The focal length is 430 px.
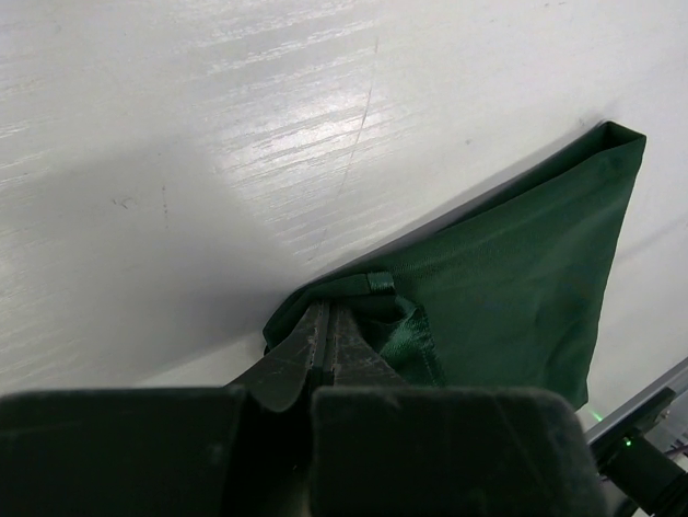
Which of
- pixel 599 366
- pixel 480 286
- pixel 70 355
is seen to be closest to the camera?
pixel 70 355

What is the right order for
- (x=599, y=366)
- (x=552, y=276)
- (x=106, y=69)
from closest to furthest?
(x=106, y=69) → (x=552, y=276) → (x=599, y=366)

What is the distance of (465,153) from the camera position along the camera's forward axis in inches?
5.95

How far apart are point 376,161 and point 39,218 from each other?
0.09 metres

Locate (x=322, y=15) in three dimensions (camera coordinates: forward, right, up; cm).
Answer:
(10.4, -0.5, 5.9)

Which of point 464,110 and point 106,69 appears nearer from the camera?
point 106,69

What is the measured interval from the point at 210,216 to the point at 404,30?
73 mm

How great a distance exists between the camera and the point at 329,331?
0.368ft

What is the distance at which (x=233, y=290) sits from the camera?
13.2 cm

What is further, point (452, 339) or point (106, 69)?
point (452, 339)

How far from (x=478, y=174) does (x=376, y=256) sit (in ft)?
0.16

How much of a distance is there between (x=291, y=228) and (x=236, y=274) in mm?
22

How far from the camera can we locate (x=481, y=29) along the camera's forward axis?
5.07 inches

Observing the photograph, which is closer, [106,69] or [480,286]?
[106,69]

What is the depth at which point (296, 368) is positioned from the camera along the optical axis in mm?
87

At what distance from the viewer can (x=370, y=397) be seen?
0.03m

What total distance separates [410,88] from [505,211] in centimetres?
7.0

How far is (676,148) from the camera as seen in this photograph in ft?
0.74

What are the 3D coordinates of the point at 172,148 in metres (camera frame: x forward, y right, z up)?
(0.103, -0.041, 0.026)

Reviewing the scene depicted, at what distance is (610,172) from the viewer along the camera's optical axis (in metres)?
0.19

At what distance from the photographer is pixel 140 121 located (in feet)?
0.32

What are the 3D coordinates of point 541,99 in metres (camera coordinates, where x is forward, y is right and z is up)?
(0.156, 0.073, 0.059)

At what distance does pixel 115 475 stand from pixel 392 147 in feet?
0.39
